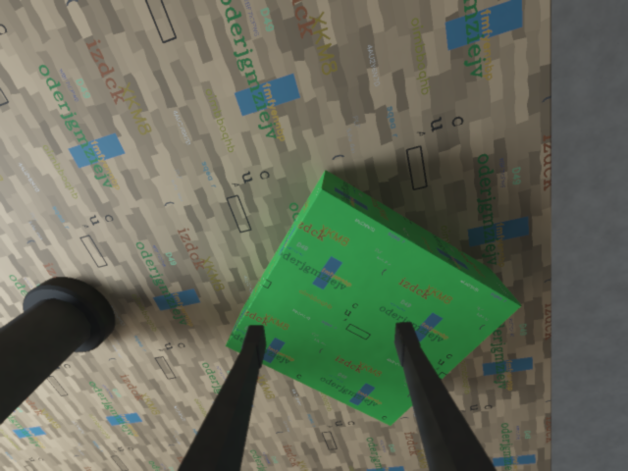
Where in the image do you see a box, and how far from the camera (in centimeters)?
[361, 298], 24.9 centimeters

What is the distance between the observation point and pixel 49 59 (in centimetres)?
25.1

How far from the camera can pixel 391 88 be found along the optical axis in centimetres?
24.0

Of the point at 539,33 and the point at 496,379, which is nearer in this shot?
the point at 539,33

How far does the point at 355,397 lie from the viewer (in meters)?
0.29

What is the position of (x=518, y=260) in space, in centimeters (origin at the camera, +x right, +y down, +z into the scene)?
(18.7, 2.3, 28.9)

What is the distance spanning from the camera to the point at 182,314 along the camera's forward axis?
34.6cm

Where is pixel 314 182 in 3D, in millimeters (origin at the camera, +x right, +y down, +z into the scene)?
(0, -46, 274)

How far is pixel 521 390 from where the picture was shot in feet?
1.15

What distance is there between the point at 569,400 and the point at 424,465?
4.324 ft

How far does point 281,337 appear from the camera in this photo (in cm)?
27.1

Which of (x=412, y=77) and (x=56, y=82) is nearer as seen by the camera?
(x=412, y=77)

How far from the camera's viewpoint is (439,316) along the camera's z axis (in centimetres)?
25.0

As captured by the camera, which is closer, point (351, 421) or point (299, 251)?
point (299, 251)

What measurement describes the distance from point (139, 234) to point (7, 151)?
0.434 ft

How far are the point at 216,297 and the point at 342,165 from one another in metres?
0.19

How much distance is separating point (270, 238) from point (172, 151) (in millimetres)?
114

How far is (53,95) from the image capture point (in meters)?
0.26
